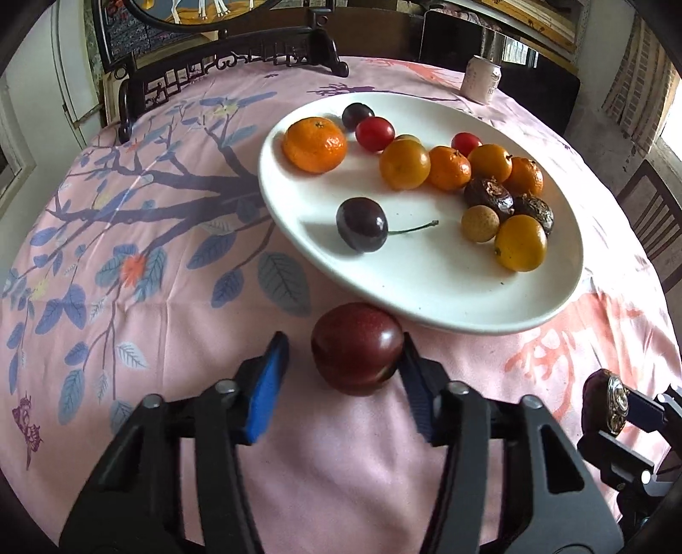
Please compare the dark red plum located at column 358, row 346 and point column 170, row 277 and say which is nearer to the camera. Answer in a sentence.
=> I'd say the dark red plum located at column 358, row 346.
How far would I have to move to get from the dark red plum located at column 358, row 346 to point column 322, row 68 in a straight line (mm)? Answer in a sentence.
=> They're about 496 millimeters apart.
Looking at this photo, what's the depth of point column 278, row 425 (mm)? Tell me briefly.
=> Depth: 101 millimeters.
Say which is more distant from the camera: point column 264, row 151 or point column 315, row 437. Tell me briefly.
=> Looks like point column 264, row 151.
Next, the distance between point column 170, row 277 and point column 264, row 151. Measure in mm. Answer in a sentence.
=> It's about 98 millimeters.
